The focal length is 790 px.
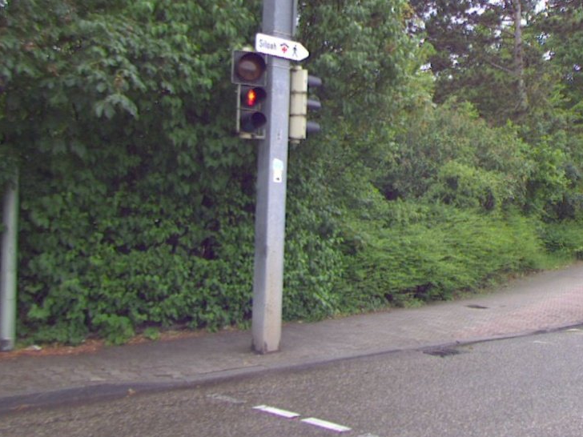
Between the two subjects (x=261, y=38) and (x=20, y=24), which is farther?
(x=261, y=38)

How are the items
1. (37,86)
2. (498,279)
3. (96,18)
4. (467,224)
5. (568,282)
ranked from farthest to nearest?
(498,279)
(568,282)
(467,224)
(37,86)
(96,18)

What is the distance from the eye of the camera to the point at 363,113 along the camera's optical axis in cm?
1050

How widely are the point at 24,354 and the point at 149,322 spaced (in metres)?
1.82

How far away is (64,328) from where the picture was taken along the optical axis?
932cm

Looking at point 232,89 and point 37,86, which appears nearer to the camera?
point 37,86

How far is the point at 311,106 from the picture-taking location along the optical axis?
11.3 meters

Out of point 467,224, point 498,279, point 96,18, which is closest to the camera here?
point 96,18

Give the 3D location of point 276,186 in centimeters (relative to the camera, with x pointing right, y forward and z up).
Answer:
(-20, 1160, 45)

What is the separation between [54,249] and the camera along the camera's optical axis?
30.6 ft

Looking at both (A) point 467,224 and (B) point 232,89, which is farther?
(A) point 467,224

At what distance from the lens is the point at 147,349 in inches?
361

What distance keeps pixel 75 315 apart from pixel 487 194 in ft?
37.2

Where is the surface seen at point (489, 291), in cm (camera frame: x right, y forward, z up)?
(418, 1642, -148)

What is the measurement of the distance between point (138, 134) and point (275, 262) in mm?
2401

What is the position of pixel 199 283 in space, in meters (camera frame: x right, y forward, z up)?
(-1.19, 10.59, -0.82)

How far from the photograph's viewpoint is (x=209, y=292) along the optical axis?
10.4m

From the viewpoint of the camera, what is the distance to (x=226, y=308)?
1080 cm

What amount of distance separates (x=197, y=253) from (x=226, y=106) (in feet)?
6.83

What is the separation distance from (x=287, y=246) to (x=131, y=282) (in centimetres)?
231

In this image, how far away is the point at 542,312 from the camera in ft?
41.6

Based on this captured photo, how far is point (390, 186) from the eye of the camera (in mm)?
19330

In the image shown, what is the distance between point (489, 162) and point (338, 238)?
28.0 ft
